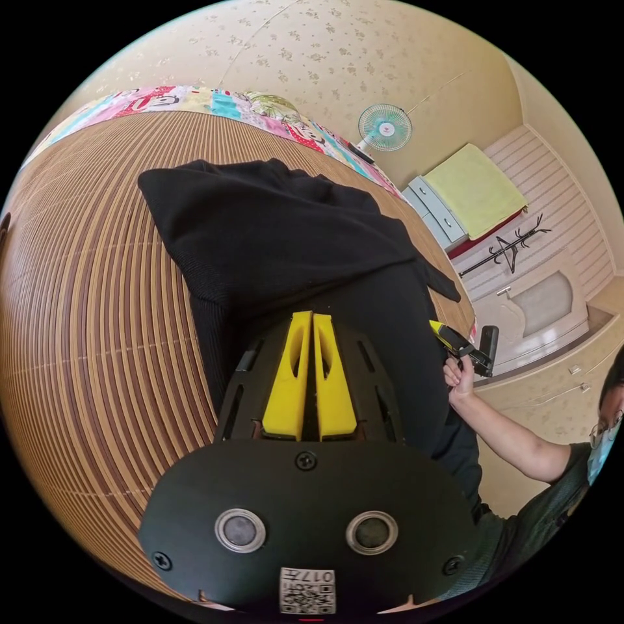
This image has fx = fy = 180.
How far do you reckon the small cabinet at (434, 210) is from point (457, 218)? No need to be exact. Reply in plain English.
Taking depth into account, the small cabinet at (434, 210) and point (457, 218) are 33 centimeters apart.

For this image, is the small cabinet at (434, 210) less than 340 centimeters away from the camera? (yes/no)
Yes.

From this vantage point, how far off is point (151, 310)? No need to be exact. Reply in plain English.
From where the picture was taken, point (151, 310) is about 12 centimeters away.

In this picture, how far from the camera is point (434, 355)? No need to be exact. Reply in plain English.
Point (434, 355) lies at roughly 38 centimeters from the camera.

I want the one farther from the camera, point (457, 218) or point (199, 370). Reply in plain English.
Depth comparison of point (457, 218) and point (199, 370): the farther is point (457, 218).

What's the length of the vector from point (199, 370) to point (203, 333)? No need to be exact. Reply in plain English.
The vector from point (199, 370) to point (203, 333) has a length of 4 centimeters.

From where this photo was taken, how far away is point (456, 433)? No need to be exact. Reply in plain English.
Looking through the camera, point (456, 433) is about 38 centimeters away.

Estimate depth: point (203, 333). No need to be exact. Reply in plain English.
The photo places point (203, 333) at a depth of 12 centimeters.

